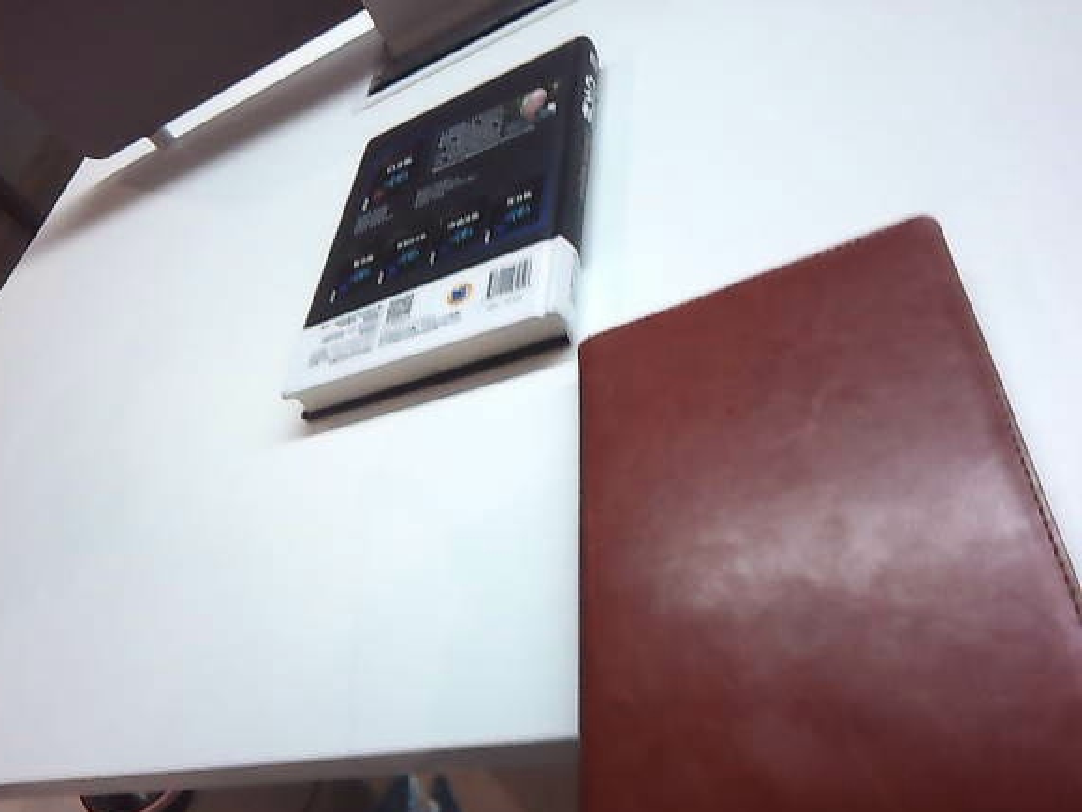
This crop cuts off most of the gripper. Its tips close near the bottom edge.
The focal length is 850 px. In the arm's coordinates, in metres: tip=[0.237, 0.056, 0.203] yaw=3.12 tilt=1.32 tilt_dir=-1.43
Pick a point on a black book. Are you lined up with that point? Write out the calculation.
Black book: at (455, 236)
Where the gripper would land, going straight down: below the image
Offset right in the image ≈ -0.118 m
Offset up in the image ≈ 0.370 m
Image right, in the arm's axes = (cos(yaw), sin(yaw)) = (cos(3.12), sin(3.12)) = (-1.000, 0.022)
Image up, in the arm's axes = (-sin(yaw), cos(yaw)) = (-0.022, -1.000)
Move = offset right × image right + offset up × image up = -0.118 × (-1.000, 0.022) + 0.370 × (-0.022, -1.000) = (0.110, -0.373) m
New position = tip + move = (0.237, 0.056) + (0.110, -0.373) = (0.347, -0.317) m
Length of the move = √(0.110² + (-0.373)²) = 0.389 m
Lined up (within 0.02 m)? 0.389 ≥ 0.02, so no
